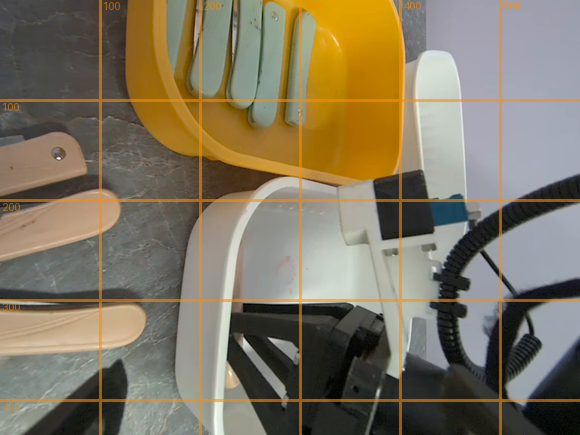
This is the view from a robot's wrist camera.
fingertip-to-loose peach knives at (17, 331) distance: 129mm
